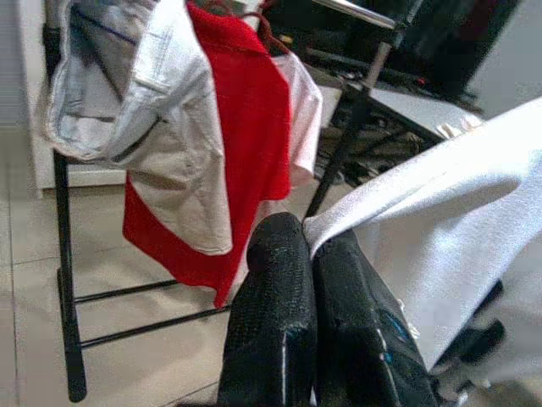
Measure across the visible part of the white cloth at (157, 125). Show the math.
True size ≈ 26.9 cm
Endpoints: (47, 135), (219, 120)
Size in pixels = √((219 − 47)² + (135 − 120)²) = 173 px
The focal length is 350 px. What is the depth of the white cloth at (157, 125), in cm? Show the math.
Depth = focal length × true size ÷ size in pixels = 350 × 26.9 ÷ 173 = 54.4 cm
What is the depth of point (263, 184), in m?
0.684
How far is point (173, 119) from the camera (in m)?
0.574
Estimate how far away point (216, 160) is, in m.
0.604
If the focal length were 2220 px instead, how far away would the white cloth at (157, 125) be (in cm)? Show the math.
Depth = focal length × true size ÷ size in pixels = 2220 × 26.9 ÷ 173 = 345.2 cm
